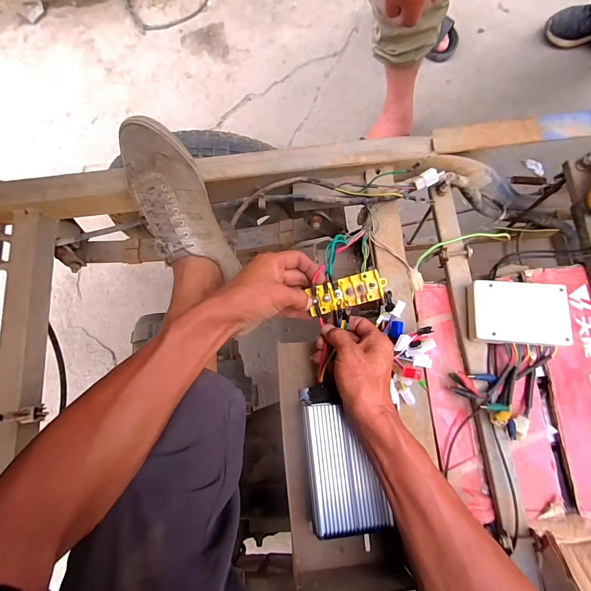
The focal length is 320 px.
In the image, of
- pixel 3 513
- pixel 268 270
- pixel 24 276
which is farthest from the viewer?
pixel 24 276

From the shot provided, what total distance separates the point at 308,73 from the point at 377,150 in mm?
744

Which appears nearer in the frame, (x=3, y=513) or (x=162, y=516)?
(x=3, y=513)

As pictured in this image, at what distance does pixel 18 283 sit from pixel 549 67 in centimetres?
137.6

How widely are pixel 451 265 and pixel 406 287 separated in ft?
0.282

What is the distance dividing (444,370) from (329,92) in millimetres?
931

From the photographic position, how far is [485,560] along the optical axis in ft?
0.870

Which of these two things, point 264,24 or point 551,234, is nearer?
point 551,234

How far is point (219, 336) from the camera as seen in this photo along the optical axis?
0.338 meters

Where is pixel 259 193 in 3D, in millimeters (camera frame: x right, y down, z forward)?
(-55, -153, 495)

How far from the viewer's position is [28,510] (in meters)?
0.217

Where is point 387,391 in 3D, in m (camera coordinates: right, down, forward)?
(0.098, 0.103, 0.342)

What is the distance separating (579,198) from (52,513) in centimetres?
68.0

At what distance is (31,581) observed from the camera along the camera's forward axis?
21.0 centimetres

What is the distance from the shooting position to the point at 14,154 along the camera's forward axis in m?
1.068

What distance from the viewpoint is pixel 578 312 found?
0.443m

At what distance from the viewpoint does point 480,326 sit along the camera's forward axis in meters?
0.410

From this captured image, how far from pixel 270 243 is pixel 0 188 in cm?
42.0

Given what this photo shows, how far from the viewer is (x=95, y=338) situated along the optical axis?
96.5cm

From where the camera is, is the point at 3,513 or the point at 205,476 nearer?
the point at 3,513

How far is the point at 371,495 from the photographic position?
1.241ft

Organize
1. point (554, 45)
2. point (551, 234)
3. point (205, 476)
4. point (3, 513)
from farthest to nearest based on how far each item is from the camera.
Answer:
point (554, 45) → point (551, 234) → point (205, 476) → point (3, 513)

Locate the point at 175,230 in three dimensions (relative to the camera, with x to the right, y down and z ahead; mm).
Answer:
(-162, -86, 440)
